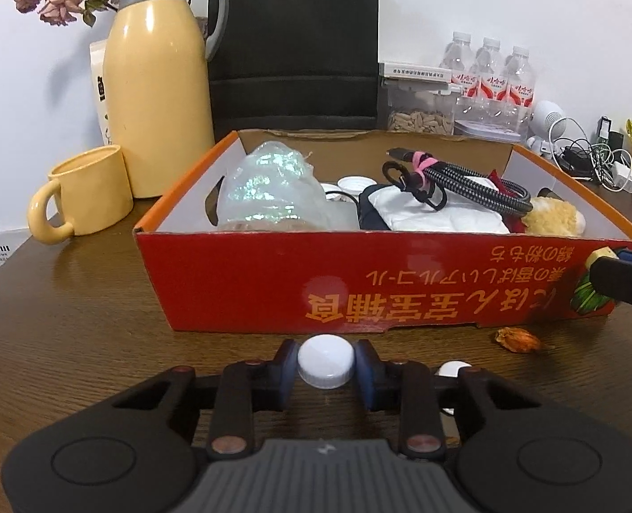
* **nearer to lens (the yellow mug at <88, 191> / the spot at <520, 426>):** the spot at <520, 426>
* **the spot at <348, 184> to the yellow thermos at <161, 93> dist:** 24.0 cm
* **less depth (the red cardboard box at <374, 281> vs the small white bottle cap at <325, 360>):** the small white bottle cap
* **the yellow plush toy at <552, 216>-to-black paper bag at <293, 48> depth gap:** 21.5 cm
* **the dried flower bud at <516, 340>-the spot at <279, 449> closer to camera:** the spot at <279, 449>
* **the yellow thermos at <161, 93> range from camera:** 31.7 cm
